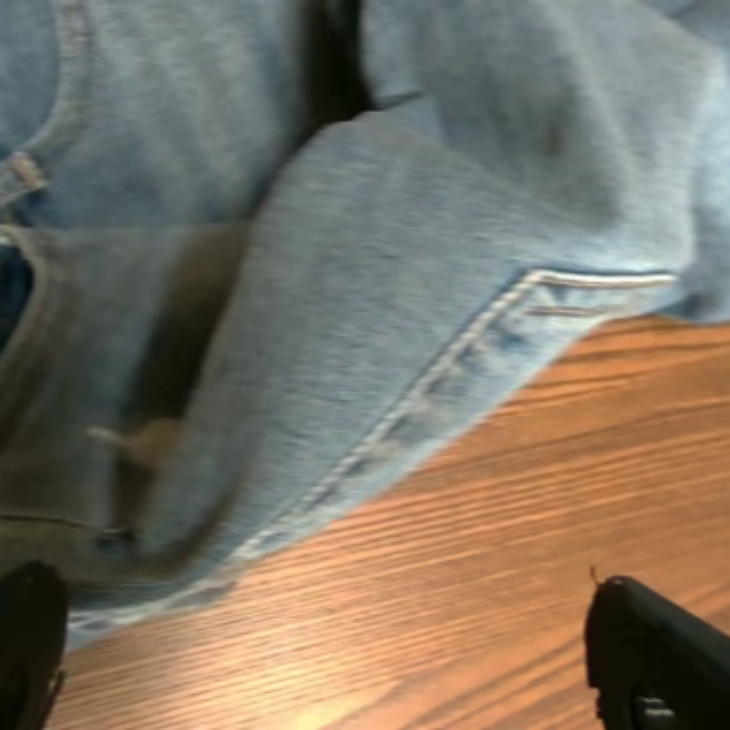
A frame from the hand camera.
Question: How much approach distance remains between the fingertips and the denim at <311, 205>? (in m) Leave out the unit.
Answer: 0.042

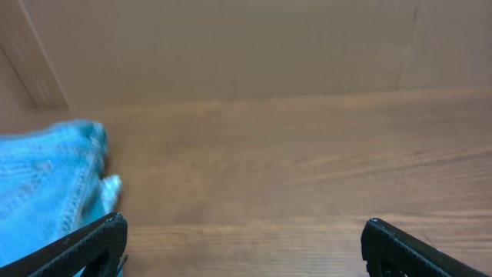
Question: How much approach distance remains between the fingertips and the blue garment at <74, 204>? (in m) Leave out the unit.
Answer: 0.144

